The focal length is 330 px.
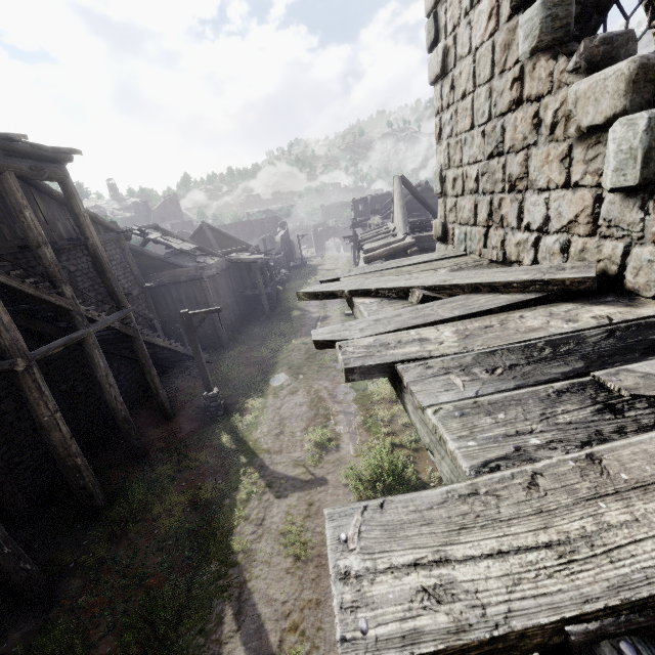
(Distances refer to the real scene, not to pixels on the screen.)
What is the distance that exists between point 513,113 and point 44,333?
1434 centimetres

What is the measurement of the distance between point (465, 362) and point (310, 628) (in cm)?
663

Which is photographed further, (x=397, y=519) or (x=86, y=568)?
(x=86, y=568)

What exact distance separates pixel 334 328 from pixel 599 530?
2.28 m

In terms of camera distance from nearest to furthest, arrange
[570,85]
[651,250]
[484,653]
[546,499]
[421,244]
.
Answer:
[484,653] < [546,499] < [651,250] < [570,85] < [421,244]

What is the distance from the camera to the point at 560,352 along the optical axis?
2021 mm

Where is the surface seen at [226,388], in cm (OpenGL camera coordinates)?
(-498, -301, -1617)

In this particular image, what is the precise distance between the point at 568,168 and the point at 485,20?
2.20 meters

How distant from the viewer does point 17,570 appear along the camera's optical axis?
7.03 m

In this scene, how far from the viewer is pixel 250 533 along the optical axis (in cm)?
816

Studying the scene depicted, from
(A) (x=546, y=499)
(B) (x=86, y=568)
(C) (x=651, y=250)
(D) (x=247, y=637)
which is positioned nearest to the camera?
(A) (x=546, y=499)

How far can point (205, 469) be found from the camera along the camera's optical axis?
1103 cm

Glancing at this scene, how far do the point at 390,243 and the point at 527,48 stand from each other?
14543mm

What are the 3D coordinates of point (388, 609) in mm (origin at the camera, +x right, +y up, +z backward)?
(168, -777, -903)

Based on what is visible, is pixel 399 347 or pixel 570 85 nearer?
pixel 399 347

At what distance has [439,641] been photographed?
0.82 m

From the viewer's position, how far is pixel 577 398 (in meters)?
1.60

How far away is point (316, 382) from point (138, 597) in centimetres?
966

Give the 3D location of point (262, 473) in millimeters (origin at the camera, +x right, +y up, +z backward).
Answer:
(-2015, -4523, -10156)

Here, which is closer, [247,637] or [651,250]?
[651,250]

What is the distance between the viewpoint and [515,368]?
193 centimetres

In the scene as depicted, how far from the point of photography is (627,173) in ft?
7.78

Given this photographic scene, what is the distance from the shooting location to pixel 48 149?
9836mm
